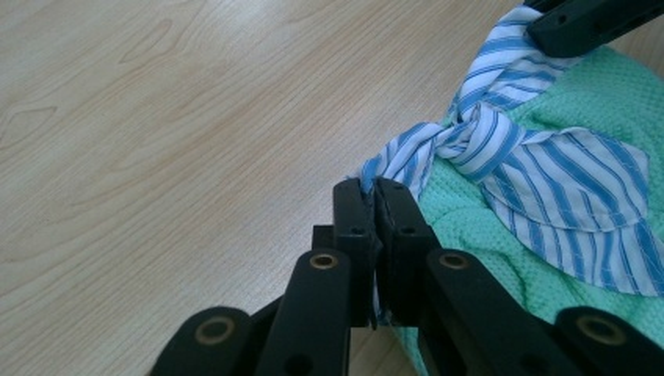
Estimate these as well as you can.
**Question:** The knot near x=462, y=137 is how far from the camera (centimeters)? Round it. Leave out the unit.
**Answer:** 13

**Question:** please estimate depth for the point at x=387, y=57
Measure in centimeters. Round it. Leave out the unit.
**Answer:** 17

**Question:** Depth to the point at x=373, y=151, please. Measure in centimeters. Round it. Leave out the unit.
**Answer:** 16

